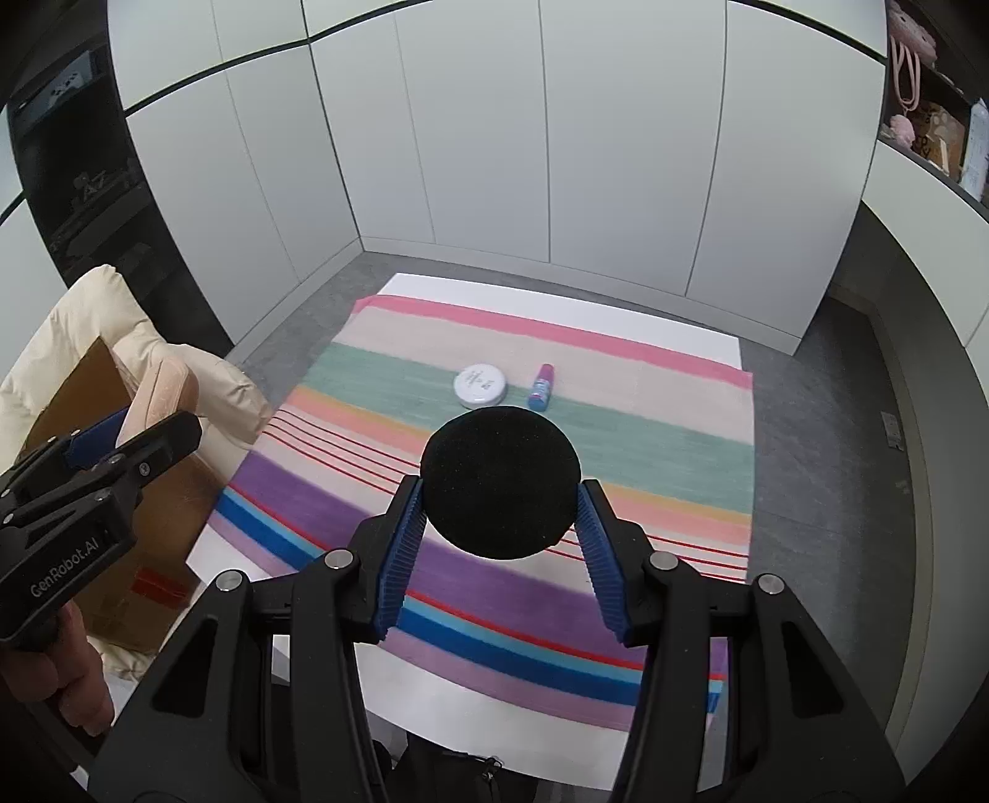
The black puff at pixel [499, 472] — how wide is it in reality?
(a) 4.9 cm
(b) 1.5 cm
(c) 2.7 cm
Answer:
(a)
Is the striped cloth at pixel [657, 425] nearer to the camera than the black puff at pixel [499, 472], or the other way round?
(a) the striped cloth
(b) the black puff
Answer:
(b)
